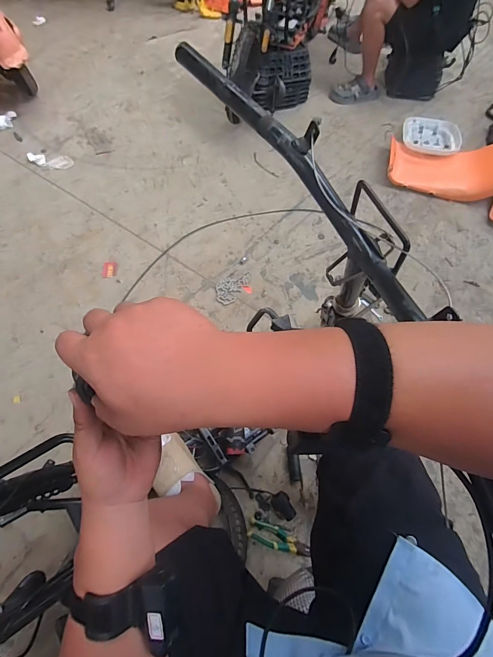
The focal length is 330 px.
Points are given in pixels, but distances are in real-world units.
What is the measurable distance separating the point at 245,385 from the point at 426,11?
209.3 cm

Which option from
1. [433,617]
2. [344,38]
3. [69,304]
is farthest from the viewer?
[344,38]

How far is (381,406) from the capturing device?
0.638ft

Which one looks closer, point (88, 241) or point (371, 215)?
point (88, 241)

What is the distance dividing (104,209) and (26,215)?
316 mm

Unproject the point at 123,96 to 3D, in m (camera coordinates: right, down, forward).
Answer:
(-0.654, -1.230, 1.769)

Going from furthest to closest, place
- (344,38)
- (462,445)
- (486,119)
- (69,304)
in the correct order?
(344,38) → (486,119) → (69,304) → (462,445)

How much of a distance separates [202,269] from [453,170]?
1193 millimetres

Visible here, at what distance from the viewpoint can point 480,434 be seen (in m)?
0.184

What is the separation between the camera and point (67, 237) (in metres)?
1.329

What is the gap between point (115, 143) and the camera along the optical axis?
160.6cm

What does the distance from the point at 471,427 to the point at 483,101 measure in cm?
233.6

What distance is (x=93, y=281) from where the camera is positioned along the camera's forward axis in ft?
4.103

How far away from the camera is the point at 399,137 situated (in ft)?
5.376

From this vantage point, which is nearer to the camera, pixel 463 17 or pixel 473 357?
pixel 473 357

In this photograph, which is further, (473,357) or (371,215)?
(371,215)

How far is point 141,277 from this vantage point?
127.7cm

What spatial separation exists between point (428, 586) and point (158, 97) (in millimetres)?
2175

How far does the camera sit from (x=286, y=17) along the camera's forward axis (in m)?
1.483

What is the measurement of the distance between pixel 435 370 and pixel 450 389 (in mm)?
13

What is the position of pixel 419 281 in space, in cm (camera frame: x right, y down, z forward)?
(69.6, -18.9, 134.2)

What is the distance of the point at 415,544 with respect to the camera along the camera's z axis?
44.8 centimetres

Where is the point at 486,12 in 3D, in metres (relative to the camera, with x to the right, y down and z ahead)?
(1.090, -1.438, 1.518)
